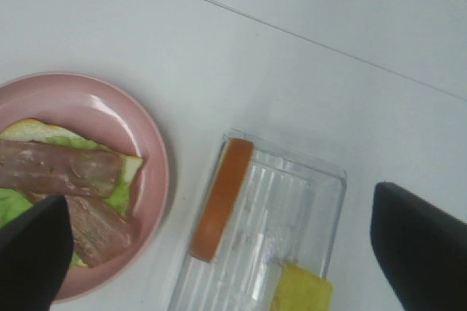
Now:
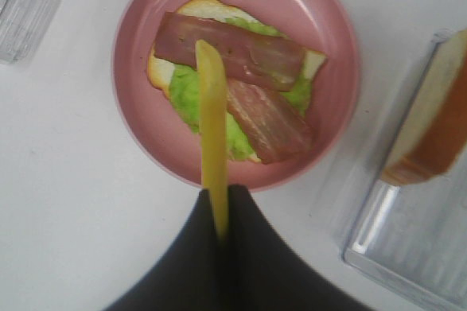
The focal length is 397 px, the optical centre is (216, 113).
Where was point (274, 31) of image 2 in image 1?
[95, 144]
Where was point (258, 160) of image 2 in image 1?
[85, 265]
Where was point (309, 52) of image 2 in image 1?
[127, 158]
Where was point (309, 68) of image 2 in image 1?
[128, 172]
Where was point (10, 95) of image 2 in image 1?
out of view
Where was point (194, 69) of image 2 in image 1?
[16, 190]
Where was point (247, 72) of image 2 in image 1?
[70, 186]
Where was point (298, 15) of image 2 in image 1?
[117, 125]
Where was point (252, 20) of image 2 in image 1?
[73, 136]
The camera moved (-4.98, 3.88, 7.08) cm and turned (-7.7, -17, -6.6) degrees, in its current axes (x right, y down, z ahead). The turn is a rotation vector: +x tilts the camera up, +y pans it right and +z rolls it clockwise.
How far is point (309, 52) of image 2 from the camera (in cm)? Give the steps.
Match in image 1: (127, 158)
Lens distortion: small
With the camera's turn undone = (127, 158) rotated by (7.7, 17, 6.6) degrees = (245, 100)
Disparity in x = 245 - 309 = -64 px
Pixels from centre = 245 - 216 = 29 px
Depth = (focal length · move right - pixels from centre · move ahead) / disparity = (397 · (-4.98) - 29 · 7.08) / (-64) = (-1977.06 - 205.32) / (-64) = -2182.38 / (-64) = 34.1 cm
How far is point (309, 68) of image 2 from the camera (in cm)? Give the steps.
Match in image 1: (128, 172)
Lens distortion: small
With the camera's turn undone = (128, 172) rotated by (7.7, 17, 6.6) degrees = (244, 114)
Disparity in x = 244 - 309 = -65 px
Pixels from centre = 244 - 216 = 28 px
Depth = (focal length · move right - pixels from centre · move ahead) / disparity = (397 · (-4.98) - 28 · 7.08) / (-65) = (-1977.06 - 198.24) / (-65) = -2175.3 / (-65) = 33.5 cm
